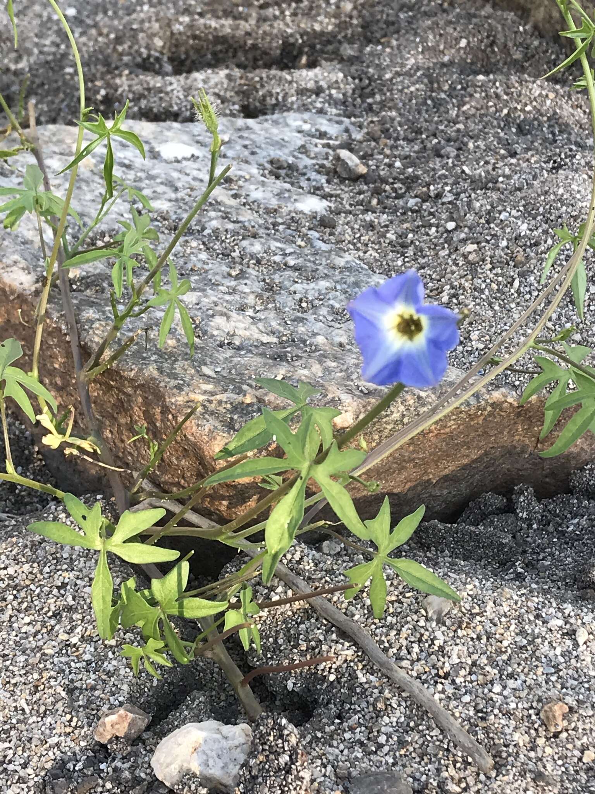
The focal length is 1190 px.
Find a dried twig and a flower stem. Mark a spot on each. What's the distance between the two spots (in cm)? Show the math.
Dried twig: at (368, 649), depth ≈ 42.3 cm
Flower stem: at (153, 271), depth ≈ 42.6 cm
Gap in the image plane ≈ 15.5 cm
Depth gap = 42.6 - 42.3 = 0.3 cm
Distance = √(gap in the image plane² + depth gap²) = √(15.5² + 0.3²) = 15.5 cm
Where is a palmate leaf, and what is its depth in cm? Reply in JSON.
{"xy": [398, 565], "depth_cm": 37.6}
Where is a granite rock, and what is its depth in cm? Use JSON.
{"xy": [122, 723], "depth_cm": 41.0}
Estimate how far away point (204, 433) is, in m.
0.448
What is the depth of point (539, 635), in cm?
43.4
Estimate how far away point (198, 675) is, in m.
0.443
